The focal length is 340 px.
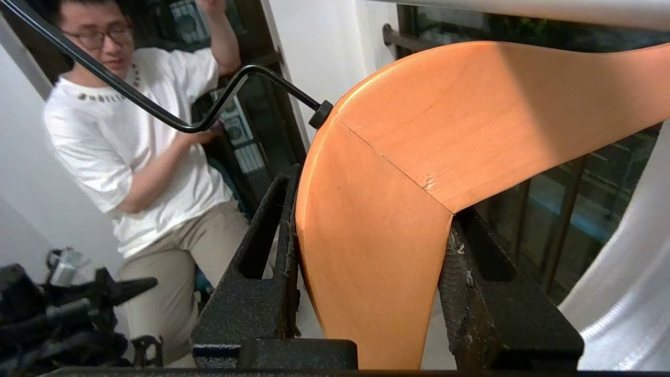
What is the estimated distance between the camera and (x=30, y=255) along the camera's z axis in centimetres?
132.0

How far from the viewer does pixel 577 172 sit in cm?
72.9

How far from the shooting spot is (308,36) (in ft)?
4.325

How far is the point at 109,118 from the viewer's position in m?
0.994

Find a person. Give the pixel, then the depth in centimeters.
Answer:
(130, 136), 104.1 centimeters

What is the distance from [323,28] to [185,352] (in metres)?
1.237

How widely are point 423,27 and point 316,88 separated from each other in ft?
1.563

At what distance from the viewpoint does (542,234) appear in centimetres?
92.0

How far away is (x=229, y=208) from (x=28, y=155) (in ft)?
2.353

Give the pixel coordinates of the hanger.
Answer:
[419,157]

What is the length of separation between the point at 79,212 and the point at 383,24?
1398 millimetres

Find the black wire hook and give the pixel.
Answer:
(209, 114)

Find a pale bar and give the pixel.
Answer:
(523, 8)

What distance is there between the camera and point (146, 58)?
1.097 meters

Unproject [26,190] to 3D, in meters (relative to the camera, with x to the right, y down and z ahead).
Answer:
(-1.114, 0.004, 1.220)

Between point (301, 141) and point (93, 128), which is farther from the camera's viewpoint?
point (301, 141)

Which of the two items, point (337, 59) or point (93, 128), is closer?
point (93, 128)

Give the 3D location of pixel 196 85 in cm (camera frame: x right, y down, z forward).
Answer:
(-48.3, -35.9, 117.4)

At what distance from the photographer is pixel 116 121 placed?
3.310ft

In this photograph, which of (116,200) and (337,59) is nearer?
(116,200)

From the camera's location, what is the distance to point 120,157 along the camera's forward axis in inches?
39.91
